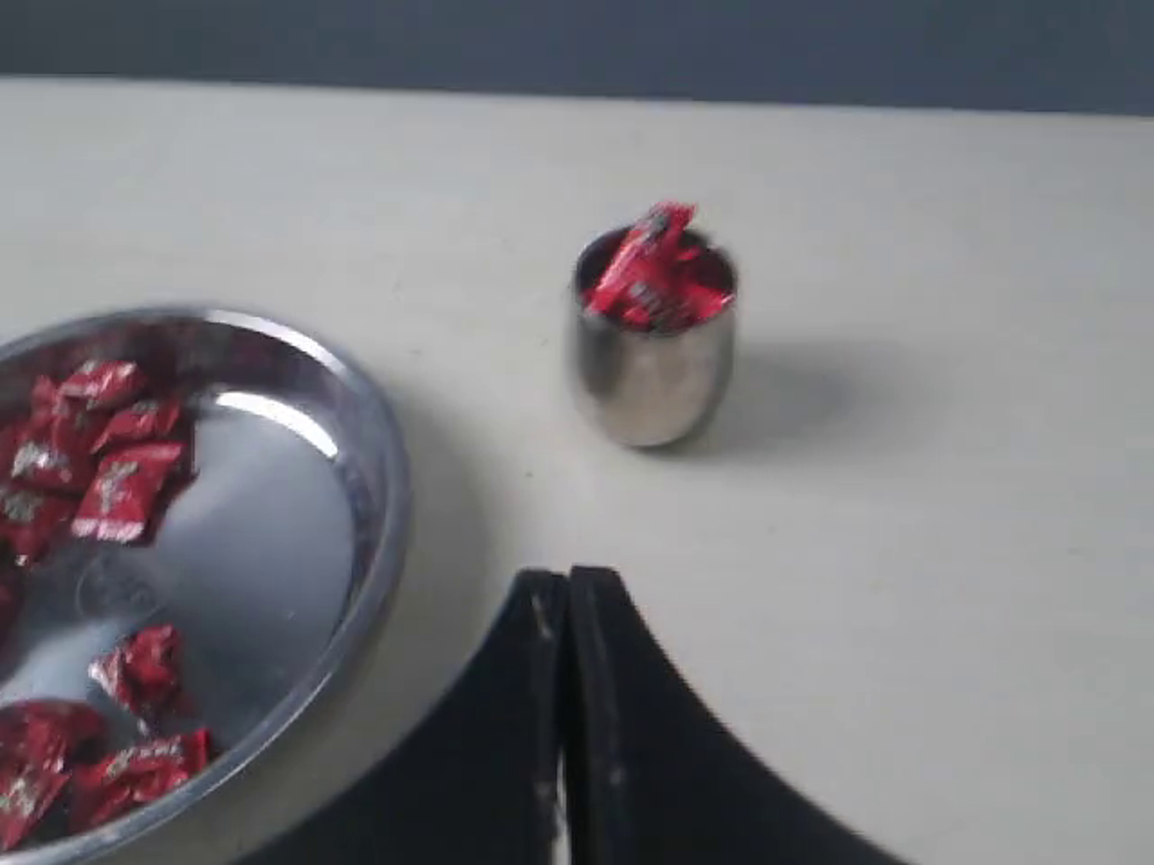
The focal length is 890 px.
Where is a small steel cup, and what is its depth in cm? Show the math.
Position in the image: (651, 388)
Edge pixels: (570, 335), (733, 341)
Apparent size = √((733 − 570)² + (341 − 335)²) = 163 px
True size ≈ 6.7 cm
Distance from the camera = focal length × true size ÷ apparent size = 890 × 6.7 ÷ 163 = 36.6 cm
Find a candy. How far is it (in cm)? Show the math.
Position in the image: (118, 505)
Edge pixels: (101, 538), (150, 444)
Apparent size = √((150 − 101)² + (538 − 444)²) = 106 px
True size ≈ 4.4 cm
Distance from the camera = focal length × true size ÷ apparent size = 890 × 4.4 ÷ 106 = 36.9 cm
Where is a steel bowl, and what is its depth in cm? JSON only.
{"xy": [274, 559], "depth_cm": 37.2}
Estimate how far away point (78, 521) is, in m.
0.38
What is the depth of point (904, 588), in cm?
35.6
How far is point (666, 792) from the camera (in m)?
0.07
